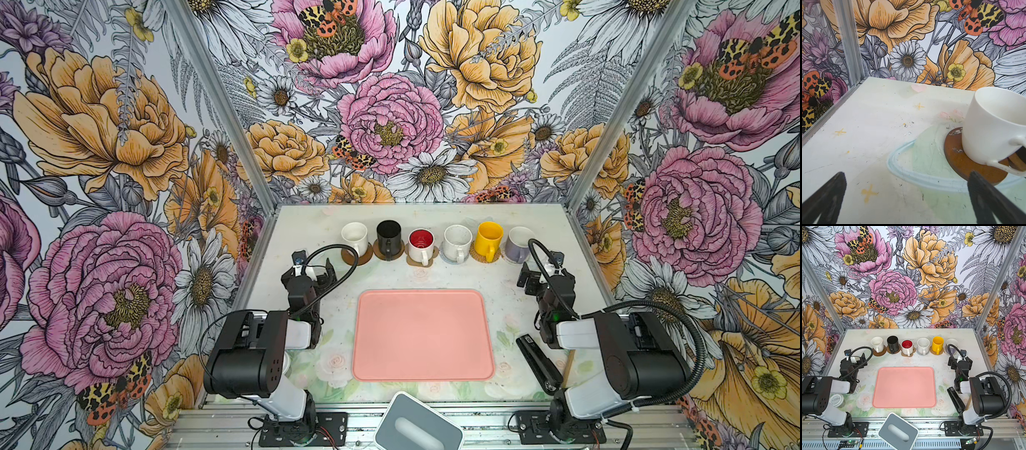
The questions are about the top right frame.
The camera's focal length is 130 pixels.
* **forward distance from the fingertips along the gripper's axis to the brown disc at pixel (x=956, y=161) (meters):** 0.093
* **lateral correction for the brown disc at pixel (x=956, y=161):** right
